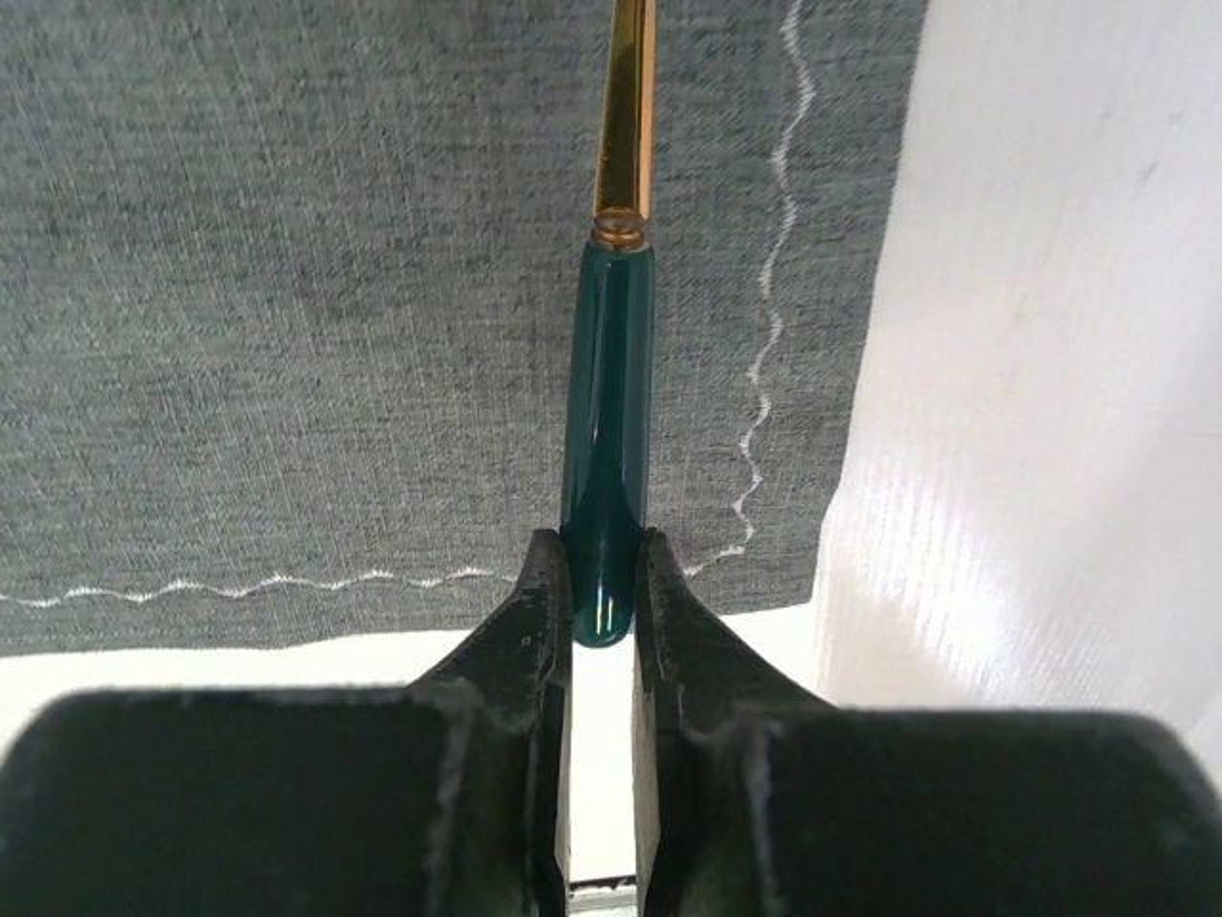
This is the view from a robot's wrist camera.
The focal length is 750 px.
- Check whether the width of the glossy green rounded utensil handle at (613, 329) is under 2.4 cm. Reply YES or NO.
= YES
